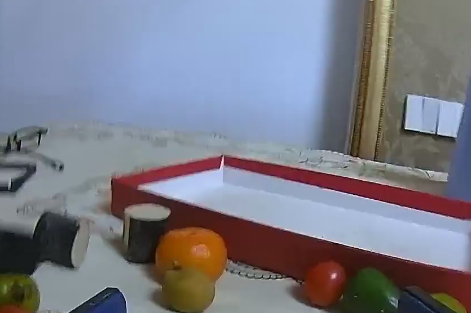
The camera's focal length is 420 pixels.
Question: Which horizontal direction in the frame leads the green tomato at (2,289) to the red tomato at (325,282)? Return JSON.
Answer: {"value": "right"}

Question: Quick check: is the red tomato at (325,282) too wide for fingers that open to 10mm? Return JSON.
Answer: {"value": true}

